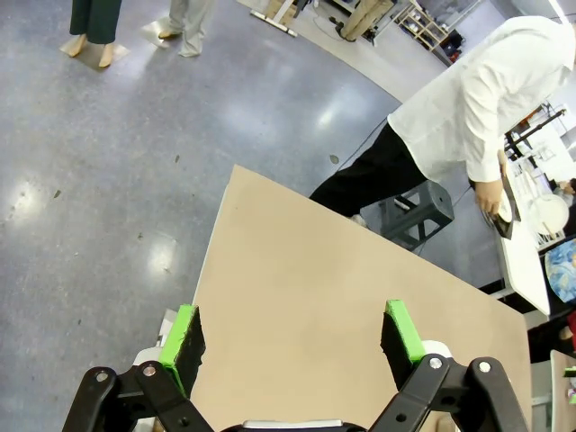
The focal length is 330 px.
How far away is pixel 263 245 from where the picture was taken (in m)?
0.501

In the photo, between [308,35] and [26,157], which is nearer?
[26,157]

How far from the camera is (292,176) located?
184.3cm

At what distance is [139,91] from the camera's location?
1520 mm

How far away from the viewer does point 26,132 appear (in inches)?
43.01

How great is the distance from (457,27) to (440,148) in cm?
659.3

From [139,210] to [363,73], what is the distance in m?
2.760

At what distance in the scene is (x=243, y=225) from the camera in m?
0.499

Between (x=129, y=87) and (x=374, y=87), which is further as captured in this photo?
(x=374, y=87)

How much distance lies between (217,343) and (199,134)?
1.402 m

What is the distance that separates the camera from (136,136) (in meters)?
1.399

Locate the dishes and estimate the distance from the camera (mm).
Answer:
[548,215], 1345 mm

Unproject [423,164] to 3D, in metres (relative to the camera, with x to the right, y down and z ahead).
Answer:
(0.409, -0.172, 0.914)

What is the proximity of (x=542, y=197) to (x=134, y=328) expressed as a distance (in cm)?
204.9

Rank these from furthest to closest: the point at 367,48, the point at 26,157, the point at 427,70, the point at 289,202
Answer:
the point at 427,70, the point at 367,48, the point at 26,157, the point at 289,202

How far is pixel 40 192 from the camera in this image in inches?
41.20

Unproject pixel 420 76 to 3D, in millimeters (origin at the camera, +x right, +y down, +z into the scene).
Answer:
(1998, -2163, 4284)

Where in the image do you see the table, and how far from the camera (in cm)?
(343, 314), 52.3 cm

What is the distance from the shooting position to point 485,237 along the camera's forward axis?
3.138 metres
